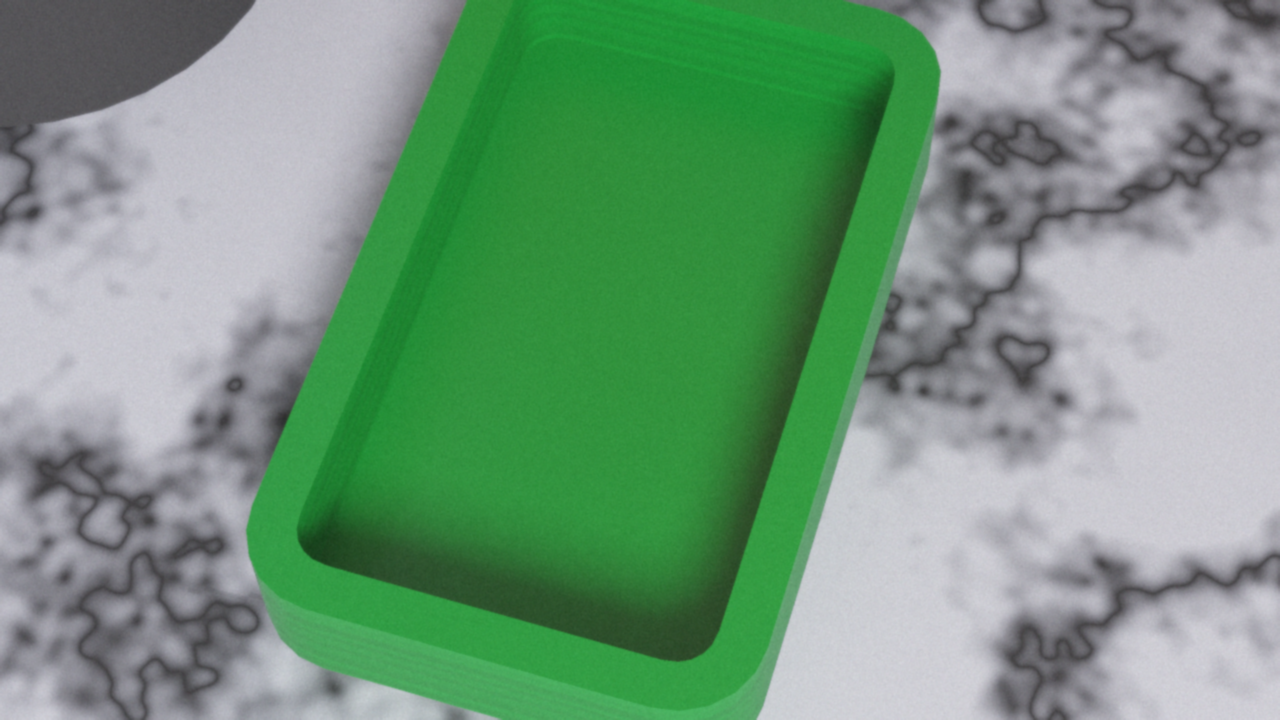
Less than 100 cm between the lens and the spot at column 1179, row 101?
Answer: Yes
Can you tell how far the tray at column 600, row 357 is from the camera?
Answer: 38.7 cm from the camera.
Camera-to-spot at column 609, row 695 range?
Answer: Roughly 34.2 cm from the viewpoint.
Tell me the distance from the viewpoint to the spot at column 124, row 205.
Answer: It's about 40.6 cm away.
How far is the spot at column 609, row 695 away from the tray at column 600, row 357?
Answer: About 6.4 cm, straight-line.
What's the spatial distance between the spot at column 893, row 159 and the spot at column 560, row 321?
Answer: They're about 5.6 cm apart.
